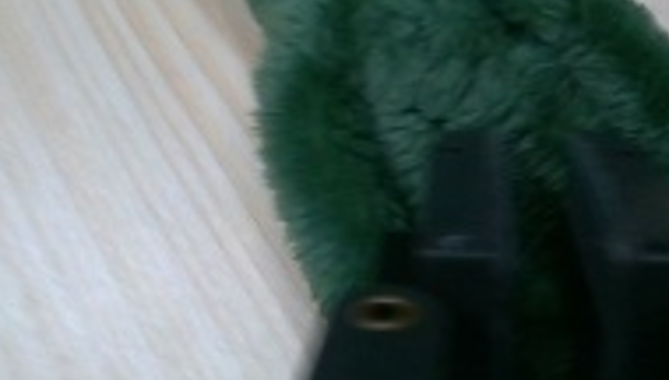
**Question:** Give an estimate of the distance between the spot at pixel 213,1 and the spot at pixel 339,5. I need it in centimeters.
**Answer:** 5 cm

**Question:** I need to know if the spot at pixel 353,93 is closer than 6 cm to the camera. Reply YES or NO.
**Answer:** NO

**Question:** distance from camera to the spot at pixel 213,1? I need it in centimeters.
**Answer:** 15 cm

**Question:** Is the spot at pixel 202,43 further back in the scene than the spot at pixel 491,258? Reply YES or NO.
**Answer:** YES

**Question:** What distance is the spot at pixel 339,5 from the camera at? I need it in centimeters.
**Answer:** 11 cm

